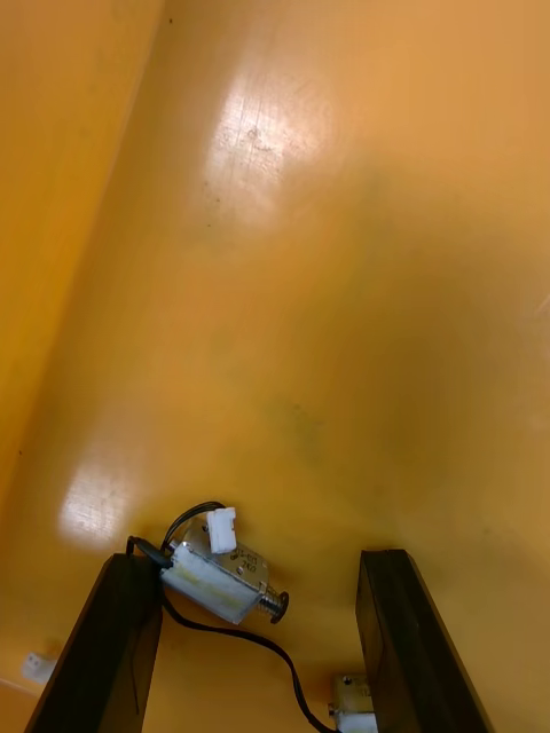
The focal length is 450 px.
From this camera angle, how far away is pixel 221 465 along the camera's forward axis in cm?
9.6

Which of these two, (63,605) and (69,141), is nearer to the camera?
(69,141)

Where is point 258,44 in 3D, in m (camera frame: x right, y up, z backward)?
(-0.001, 0.052, -0.075)

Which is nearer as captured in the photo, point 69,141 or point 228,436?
point 69,141

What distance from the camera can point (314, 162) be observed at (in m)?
0.079

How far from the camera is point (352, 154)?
7.8 centimetres

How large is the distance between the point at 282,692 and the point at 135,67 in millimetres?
141

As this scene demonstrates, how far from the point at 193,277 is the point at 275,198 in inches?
0.83

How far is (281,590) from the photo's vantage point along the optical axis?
0.339ft

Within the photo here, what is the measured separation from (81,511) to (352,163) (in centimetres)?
9.2

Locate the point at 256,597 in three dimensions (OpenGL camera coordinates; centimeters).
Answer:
(-0.2, -5.0, -9.3)

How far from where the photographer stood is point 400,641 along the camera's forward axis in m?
0.076

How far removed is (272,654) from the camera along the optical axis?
0.109m

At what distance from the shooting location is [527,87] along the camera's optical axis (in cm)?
7.4

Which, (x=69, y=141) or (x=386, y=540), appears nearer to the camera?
(x=69, y=141)

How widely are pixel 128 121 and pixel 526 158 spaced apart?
7.0 cm

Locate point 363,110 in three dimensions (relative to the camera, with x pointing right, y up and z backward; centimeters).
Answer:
(1.7, 4.2, -7.6)

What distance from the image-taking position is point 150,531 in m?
0.101

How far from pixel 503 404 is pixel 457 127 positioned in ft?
0.171

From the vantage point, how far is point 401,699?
0.071 metres
